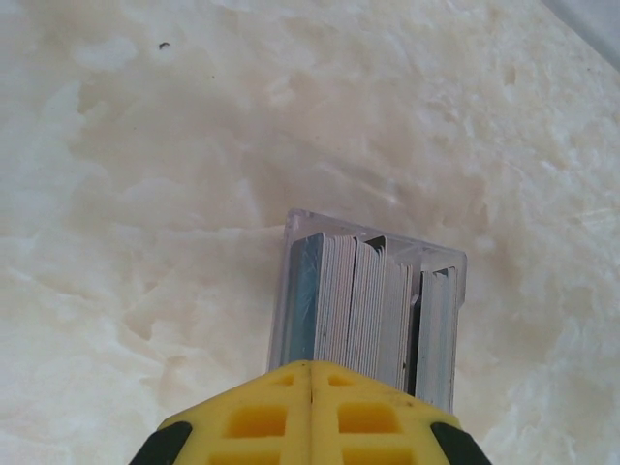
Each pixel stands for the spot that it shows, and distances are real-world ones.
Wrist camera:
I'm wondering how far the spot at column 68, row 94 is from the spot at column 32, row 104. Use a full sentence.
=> Going straight from the spot at column 32, row 104 to the spot at column 68, row 94 covers 1.4 cm.
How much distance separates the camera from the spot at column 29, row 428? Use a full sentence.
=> The image puts the spot at column 29, row 428 at a depth of 14.6 cm.
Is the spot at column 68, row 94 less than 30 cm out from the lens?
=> yes
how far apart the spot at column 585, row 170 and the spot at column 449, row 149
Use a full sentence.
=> The vector from the spot at column 585, row 170 to the spot at column 449, row 149 has a length of 14.4 cm.
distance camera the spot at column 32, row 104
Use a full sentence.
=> From the viewpoint of this photo, the spot at column 32, row 104 is 15.6 cm away.
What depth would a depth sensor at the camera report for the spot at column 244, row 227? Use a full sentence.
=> As far as I can tell, the spot at column 244, row 227 is 18.7 cm from the camera.
